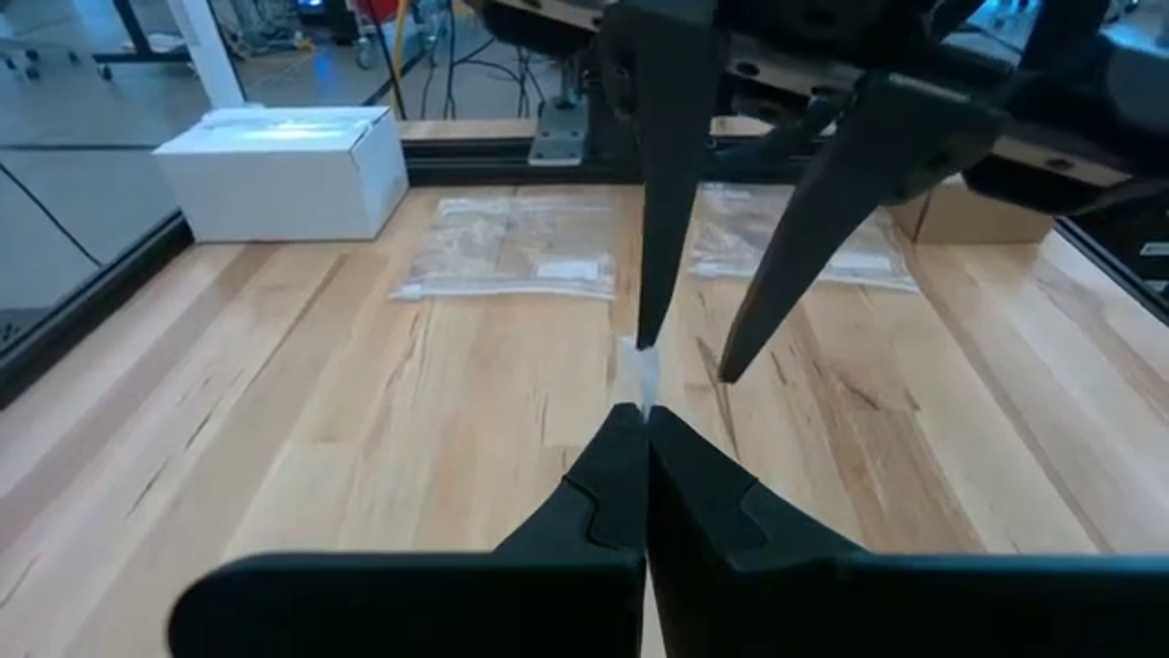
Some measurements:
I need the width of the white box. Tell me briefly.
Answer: The white box: about 0.114 m.
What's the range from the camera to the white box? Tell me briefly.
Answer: That's 0.455 m.
